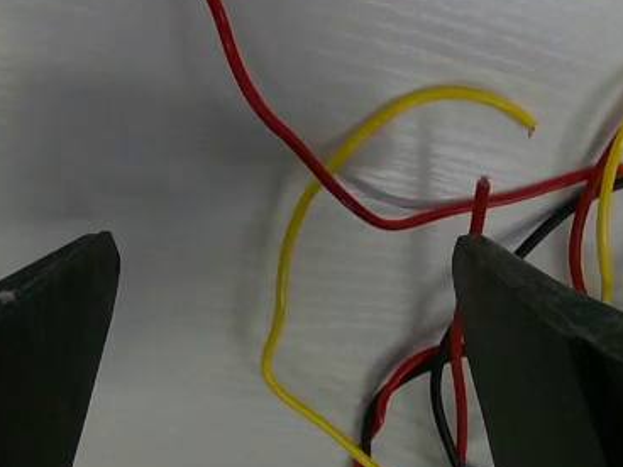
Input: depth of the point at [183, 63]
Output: about 146 mm
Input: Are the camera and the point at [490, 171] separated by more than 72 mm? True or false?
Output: true
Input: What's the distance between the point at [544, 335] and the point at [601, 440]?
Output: about 20 mm
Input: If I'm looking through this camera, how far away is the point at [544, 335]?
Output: about 98 mm
